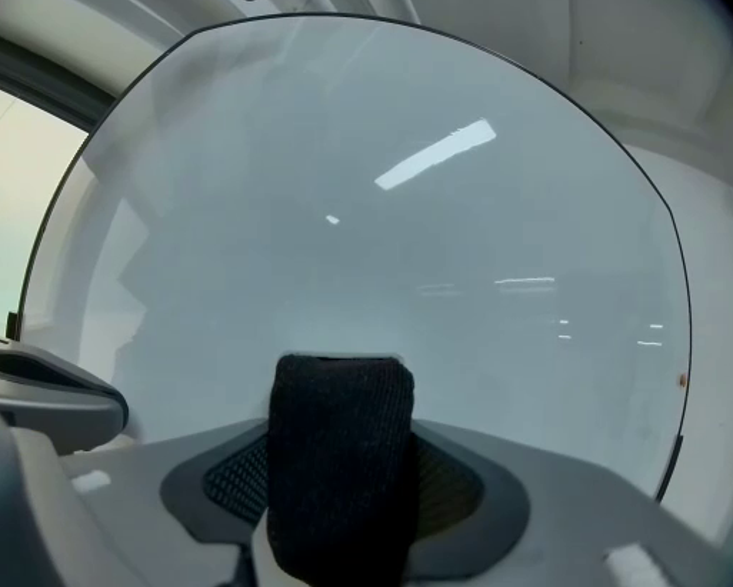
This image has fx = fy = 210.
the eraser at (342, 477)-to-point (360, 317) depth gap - 4.7 centimetres
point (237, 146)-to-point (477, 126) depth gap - 3.4 centimetres
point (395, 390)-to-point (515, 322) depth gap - 4.7 centimetres
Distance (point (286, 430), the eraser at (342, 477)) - 3.3 centimetres
